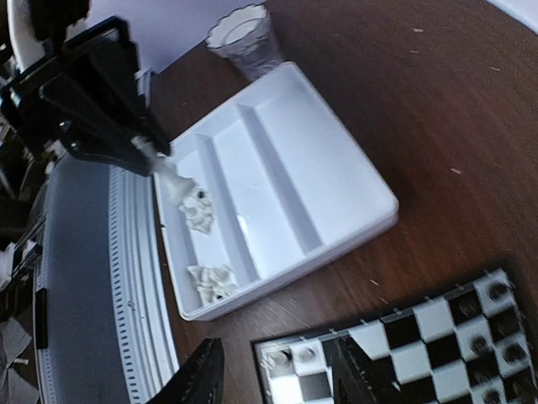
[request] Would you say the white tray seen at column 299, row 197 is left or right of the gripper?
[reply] right
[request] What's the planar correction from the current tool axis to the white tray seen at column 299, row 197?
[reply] right 2.9 centimetres, down 4.7 centimetres
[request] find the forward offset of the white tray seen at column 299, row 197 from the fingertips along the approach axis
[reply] 25.0 centimetres
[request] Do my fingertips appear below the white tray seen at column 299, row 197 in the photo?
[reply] yes
